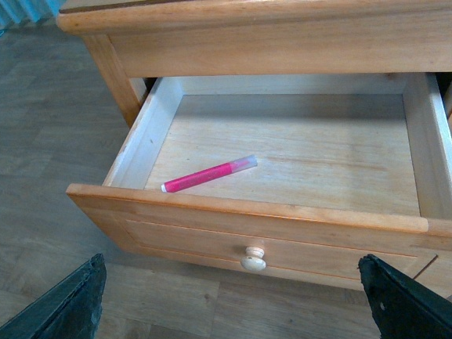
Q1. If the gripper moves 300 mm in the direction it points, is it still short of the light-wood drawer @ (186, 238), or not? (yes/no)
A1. no

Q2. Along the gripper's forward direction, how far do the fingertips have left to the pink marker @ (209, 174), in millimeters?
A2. 290

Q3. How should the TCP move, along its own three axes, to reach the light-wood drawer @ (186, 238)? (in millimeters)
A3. left 24, down 137, forward 184

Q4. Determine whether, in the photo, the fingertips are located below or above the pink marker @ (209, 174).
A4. below

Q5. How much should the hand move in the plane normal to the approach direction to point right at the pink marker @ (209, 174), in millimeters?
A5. right 1, down 116

